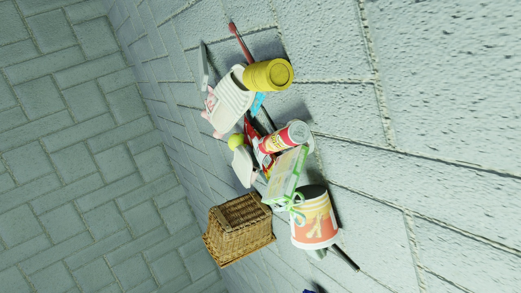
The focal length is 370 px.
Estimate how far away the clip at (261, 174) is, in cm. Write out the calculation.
Edges: (251, 156), (266, 184)
Actual size across the view ≈ 10.3 cm
Size in pixels = √((266 - 251)² + (184 - 156)²) = 32 px
Depth = focal length · actual size / size in pixels = 370 · 10.3 / 32 = 119.1 cm
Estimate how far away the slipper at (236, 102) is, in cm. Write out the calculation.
Edges: (243, 63), (220, 133)
Actual size across the view ≈ 21.2 cm
Size in pixels = √((243 - 220)² + (133 - 63)²) = 74 px
Depth = focal length · actual size / size in pixels = 370 · 21.2 / 74 = 106.0 cm
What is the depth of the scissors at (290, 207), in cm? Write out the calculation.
Edges: (278, 203), (306, 221)
Actual size across the view ≈ 8.0 cm
Size in pixels = √((306 - 278)² + (221 - 203)²) = 33 px
Depth = focal length · actual size / size in pixels = 370 · 8.0 / 33 = 89.7 cm
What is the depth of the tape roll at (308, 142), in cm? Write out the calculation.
Edges: (291, 120), (314, 150)
Actual size across the view ≈ 9.2 cm
Size in pixels = √((314 - 291)² + (150 - 120)²) = 38 px
Depth = focal length · actual size / size in pixels = 370 · 9.2 / 38 = 89.6 cm
